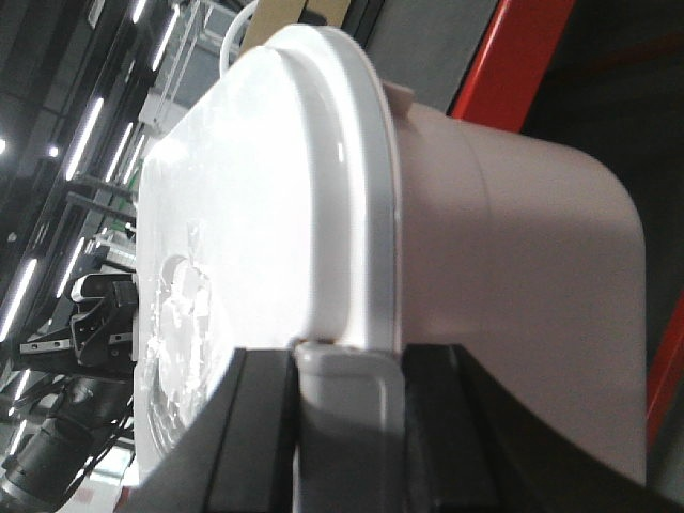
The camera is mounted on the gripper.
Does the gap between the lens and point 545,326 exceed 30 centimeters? no
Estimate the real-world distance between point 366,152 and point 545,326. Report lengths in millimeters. ~75 millimeters
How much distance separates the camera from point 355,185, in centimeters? Somewhere near 11.2 centimeters.
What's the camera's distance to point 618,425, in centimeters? Looks like 15.1 centimeters.
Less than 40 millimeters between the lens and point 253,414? no
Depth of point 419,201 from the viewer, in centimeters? Estimated at 11.7 centimeters.
